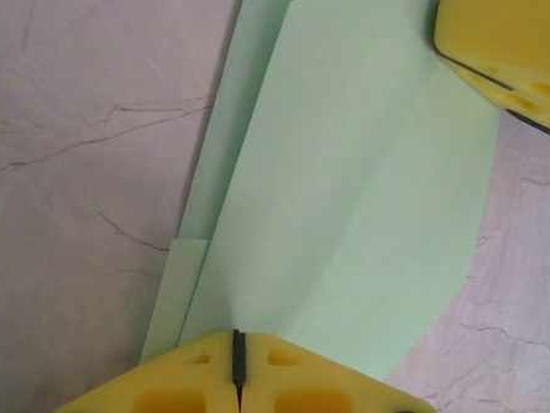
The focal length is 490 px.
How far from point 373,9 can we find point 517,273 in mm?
111

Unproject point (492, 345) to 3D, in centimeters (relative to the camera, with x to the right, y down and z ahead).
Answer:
(7.2, 4.6, 16.9)

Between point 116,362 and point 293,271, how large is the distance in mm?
40

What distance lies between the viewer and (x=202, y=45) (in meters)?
0.082

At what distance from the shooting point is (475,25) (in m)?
0.111

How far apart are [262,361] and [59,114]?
0.050 meters

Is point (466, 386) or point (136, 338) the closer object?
point (136, 338)

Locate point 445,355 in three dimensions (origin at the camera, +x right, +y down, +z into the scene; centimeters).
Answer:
(5.0, 4.4, 15.0)

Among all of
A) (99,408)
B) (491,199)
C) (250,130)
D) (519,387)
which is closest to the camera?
(99,408)

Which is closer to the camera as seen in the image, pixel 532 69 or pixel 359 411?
pixel 359 411

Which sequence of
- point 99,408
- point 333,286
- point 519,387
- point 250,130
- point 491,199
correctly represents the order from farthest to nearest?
point 519,387, point 491,199, point 333,286, point 250,130, point 99,408

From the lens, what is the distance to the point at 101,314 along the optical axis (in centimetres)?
7.8

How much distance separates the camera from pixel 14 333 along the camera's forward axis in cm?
7.0

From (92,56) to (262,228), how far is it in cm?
4.6

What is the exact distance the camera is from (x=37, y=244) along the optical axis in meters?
0.070

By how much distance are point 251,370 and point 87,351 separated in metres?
0.027

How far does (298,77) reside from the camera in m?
0.097

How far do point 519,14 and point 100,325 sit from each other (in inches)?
4.06

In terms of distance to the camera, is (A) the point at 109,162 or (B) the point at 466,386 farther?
(B) the point at 466,386

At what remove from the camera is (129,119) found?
76mm

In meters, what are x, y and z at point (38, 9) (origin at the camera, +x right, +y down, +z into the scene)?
(-0.033, -0.028, 0.064)

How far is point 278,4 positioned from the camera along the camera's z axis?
91 millimetres

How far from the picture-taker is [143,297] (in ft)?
0.272
